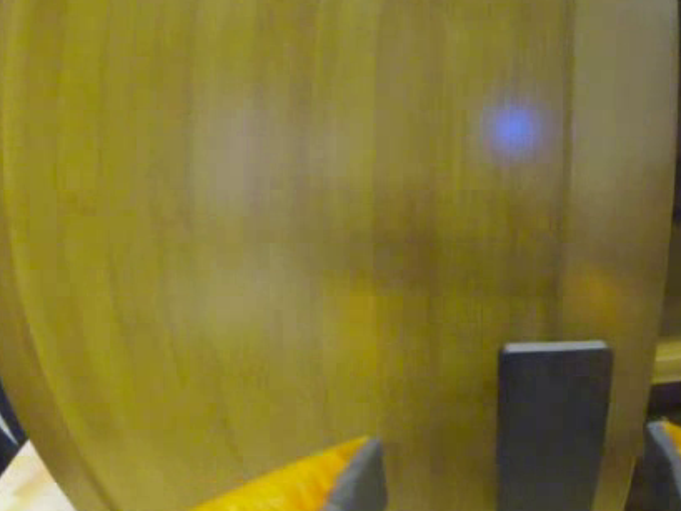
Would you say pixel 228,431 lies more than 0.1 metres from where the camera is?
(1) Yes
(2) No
(1) Yes
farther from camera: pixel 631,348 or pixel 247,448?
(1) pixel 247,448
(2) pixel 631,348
(1) pixel 247,448
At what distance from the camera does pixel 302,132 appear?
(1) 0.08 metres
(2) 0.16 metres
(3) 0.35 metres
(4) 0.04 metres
(2) 0.16 metres
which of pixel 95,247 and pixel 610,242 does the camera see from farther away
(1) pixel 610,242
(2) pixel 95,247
(2) pixel 95,247
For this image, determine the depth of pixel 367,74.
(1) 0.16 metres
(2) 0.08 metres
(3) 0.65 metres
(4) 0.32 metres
(1) 0.16 metres
